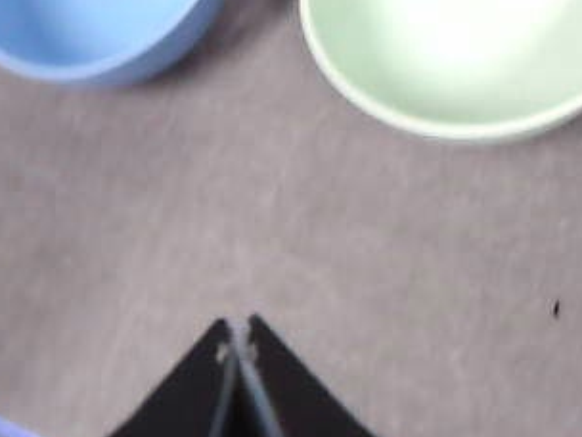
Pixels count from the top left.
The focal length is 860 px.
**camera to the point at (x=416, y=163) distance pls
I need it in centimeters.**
37.3 centimeters

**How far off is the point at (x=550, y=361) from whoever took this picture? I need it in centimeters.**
33.5 centimeters

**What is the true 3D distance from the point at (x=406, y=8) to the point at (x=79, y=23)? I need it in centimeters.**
16.6 centimeters

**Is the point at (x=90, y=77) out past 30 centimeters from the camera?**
yep

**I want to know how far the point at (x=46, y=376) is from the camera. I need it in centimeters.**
38.5 centimeters

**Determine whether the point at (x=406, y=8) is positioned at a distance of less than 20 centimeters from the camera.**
nope

